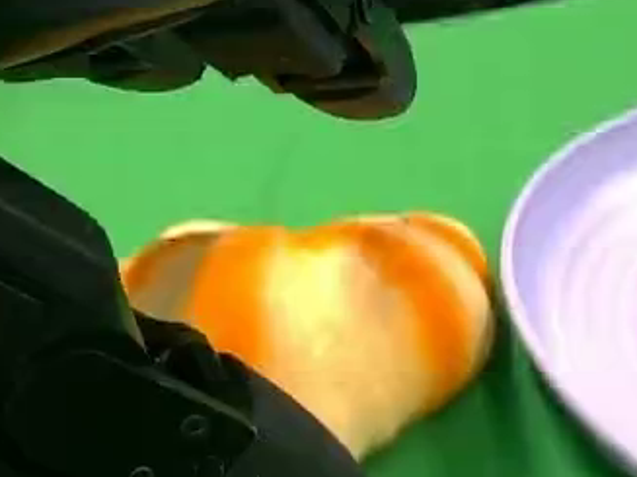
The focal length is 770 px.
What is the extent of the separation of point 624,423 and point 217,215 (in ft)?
0.57

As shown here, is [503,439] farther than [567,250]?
No

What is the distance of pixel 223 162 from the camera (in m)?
0.34

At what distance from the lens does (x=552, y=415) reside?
0.18 metres

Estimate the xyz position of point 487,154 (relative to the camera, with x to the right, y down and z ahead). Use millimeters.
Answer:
(65, -33, 302)

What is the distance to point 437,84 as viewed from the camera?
377 mm

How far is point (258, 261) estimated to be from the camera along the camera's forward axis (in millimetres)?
159

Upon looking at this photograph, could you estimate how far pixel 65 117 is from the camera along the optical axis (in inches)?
17.46

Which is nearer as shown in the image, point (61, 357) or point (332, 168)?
point (61, 357)

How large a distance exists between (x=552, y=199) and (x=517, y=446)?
8.1 centimetres

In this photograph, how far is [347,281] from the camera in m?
0.16

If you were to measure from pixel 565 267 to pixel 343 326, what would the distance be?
86mm

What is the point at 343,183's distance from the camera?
0.992ft

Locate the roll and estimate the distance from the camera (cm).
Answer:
(312, 314), 15.3 cm

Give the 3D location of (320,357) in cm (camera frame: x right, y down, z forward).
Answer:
(0.0, 2.3, 15.1)

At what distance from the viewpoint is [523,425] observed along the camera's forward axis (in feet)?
0.59

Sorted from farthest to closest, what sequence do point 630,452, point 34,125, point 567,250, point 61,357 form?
point 34,125, point 567,250, point 630,452, point 61,357
